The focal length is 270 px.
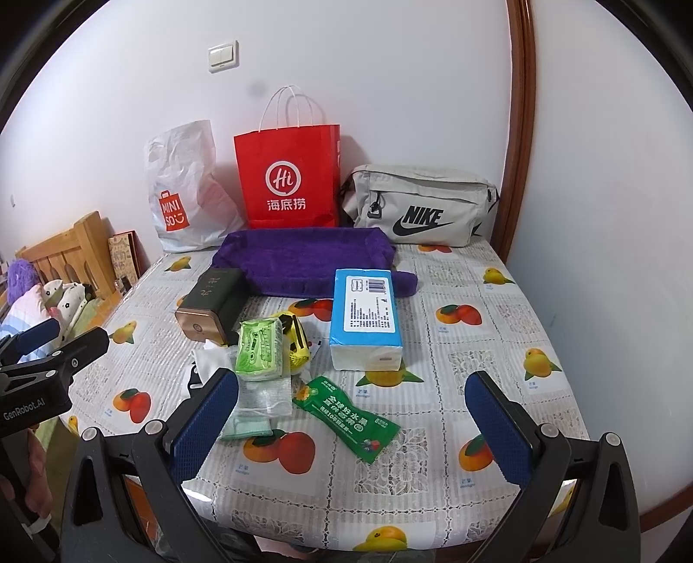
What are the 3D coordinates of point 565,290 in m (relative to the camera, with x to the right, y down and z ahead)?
(0.487, -0.009, 0.464)

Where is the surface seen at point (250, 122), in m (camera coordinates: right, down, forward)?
(-0.272, -0.457, 0.564)

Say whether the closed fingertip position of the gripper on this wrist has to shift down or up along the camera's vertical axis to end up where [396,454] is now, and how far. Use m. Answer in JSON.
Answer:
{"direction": "down", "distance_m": 0.137}

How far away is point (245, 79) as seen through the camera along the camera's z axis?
0.48 m

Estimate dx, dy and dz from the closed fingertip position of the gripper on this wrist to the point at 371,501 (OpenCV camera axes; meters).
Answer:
(0.018, 0.171, 0.078)

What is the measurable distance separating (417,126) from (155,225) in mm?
733

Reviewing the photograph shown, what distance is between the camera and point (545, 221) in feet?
1.73

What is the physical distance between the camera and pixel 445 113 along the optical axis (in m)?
0.55

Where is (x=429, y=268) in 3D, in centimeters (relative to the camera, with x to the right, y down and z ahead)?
(16.1, -5.4, 54.3)

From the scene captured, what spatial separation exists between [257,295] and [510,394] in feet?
1.47

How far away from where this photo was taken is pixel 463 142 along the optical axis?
23.39 inches

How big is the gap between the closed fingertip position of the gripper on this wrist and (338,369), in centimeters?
22.4

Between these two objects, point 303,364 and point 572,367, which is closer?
point 303,364

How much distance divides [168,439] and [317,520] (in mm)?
223

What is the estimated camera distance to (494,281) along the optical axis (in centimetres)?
50.5

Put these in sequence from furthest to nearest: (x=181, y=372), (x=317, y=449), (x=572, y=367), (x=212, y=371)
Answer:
(x=572, y=367) > (x=181, y=372) > (x=212, y=371) > (x=317, y=449)

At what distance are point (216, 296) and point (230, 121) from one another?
1.714ft

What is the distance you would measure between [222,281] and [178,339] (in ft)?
0.43

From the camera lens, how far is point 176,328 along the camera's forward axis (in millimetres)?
396

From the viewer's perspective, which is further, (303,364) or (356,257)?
(356,257)

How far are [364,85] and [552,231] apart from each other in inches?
23.10

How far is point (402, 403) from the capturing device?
0.993 feet

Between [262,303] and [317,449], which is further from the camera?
[262,303]

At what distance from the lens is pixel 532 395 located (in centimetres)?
29.0

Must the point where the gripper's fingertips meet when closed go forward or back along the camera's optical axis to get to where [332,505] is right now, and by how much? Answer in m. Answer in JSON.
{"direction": "forward", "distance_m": 0.075}

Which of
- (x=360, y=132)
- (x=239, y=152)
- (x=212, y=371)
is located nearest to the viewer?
(x=212, y=371)

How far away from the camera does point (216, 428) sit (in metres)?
0.08
